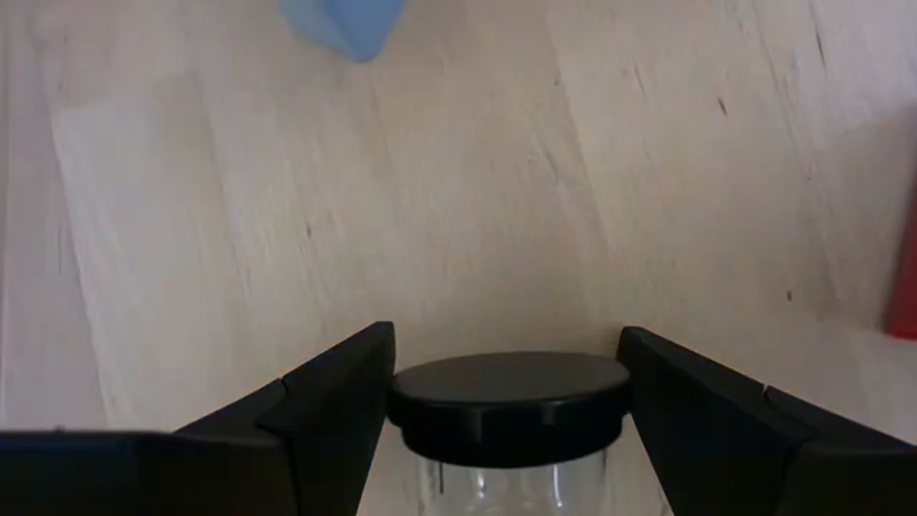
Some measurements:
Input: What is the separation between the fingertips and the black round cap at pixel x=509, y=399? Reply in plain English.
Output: The gap from the gripper tips to the black round cap at pixel x=509, y=399 is around 35 mm.
